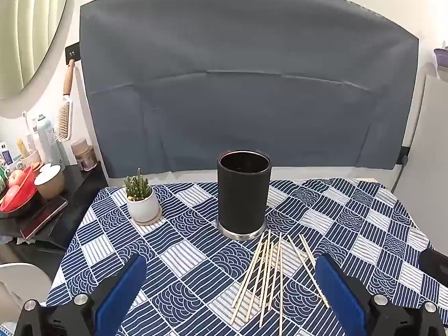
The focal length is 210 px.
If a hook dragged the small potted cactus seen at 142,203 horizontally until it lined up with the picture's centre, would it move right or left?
Right.
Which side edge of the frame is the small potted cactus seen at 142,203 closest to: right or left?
Left.
